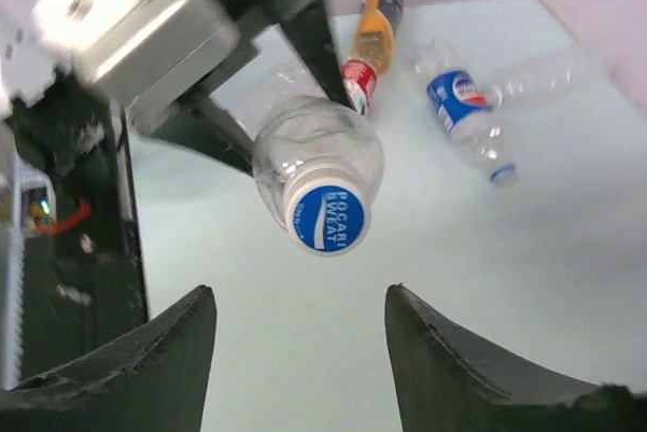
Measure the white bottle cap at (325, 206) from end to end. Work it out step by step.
True span ≈ 3.4 cm
Opposite edges: (321, 158), (331, 256)
Span in pixels = √((331 - 321)² + (256 - 158)²) = 99 px
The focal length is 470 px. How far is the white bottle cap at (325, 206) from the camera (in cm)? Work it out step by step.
Depth = focal length · true span / span in pixels = 470 · 3.4 / 99 = 16.1 cm
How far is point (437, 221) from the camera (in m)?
0.541
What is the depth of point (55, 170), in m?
0.456
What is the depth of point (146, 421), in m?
0.086
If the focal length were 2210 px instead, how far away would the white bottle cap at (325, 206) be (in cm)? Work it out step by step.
Depth = focal length · true span / span in pixels = 2210 · 3.4 / 99 = 75.9 cm
